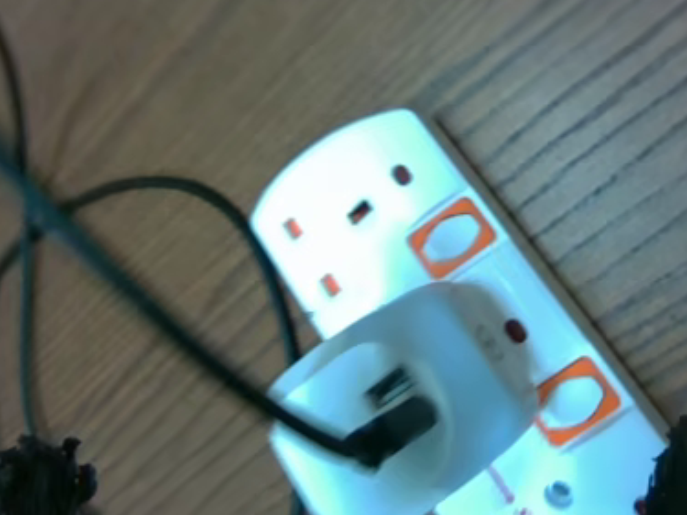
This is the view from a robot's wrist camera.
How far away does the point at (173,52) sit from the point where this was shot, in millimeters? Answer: 246 millimeters
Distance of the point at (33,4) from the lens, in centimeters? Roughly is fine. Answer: 29 centimeters
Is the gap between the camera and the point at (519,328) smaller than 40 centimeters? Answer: yes
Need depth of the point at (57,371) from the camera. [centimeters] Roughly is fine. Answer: 30 centimeters
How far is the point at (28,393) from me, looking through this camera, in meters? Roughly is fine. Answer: 0.31 meters
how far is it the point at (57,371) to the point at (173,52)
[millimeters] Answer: 165 millimeters
